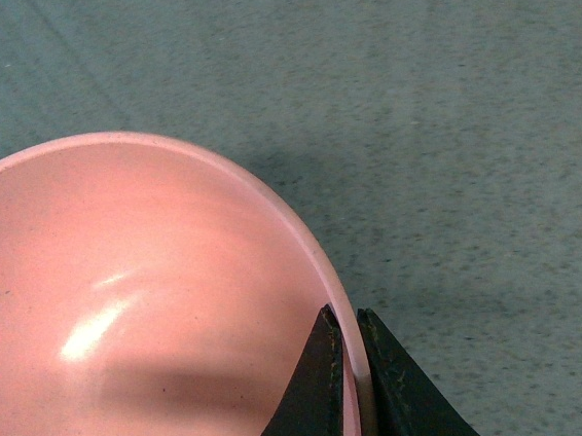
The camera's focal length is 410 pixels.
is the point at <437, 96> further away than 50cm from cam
no
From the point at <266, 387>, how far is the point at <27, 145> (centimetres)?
roughly 33.2cm
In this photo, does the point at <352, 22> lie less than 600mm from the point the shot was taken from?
yes
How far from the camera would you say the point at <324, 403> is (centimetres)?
roughly 6.7cm
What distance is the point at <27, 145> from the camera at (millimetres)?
roughly 351mm
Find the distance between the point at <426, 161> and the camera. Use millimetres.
roughly 253mm
